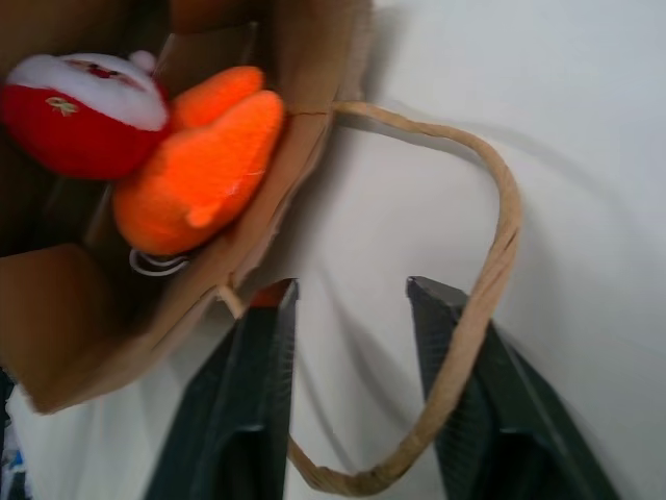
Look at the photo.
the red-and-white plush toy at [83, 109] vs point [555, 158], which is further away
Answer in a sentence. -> Ranking the red-and-white plush toy at [83, 109] and point [555, 158] by depth, the farther comes out as the red-and-white plush toy at [83, 109].
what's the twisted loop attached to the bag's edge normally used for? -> It's a handle, normally used for carrying the bag.
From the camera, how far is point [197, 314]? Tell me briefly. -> The distance from the camera to point [197, 314] is 0.131 m.
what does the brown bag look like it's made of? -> It looks like it's made of brown paper.
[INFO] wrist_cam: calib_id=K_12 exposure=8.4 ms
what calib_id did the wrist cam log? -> The logged calib_id is K_12.
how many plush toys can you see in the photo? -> There are two plush toys.
